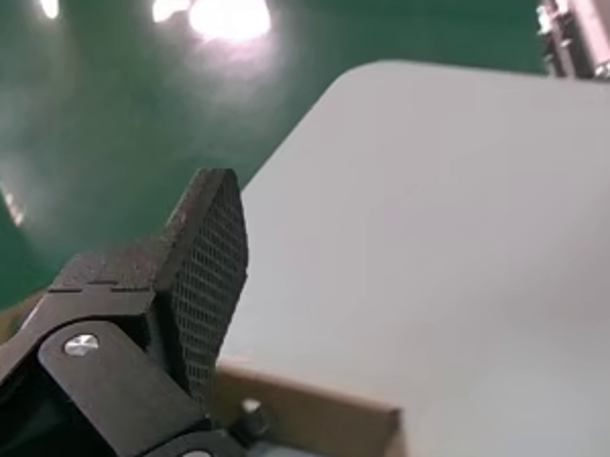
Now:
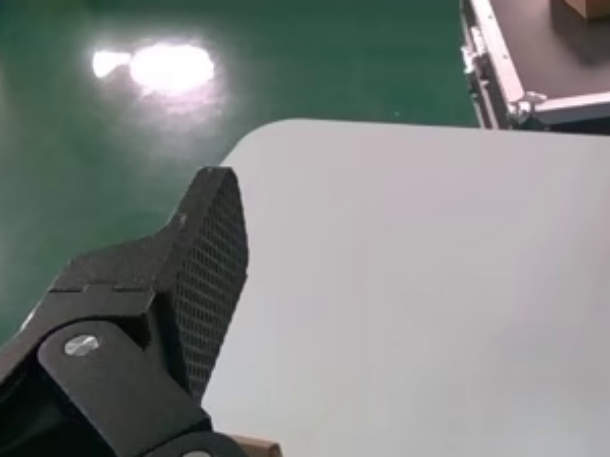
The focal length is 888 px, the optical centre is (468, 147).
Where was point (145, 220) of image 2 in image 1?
[206, 166]
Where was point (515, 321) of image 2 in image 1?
out of view
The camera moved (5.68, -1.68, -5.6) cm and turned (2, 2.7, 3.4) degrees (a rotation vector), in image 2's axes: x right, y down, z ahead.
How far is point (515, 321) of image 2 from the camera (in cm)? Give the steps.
Same point in image 1: out of view, so can't triangulate
Depth ≈ 64.6 cm
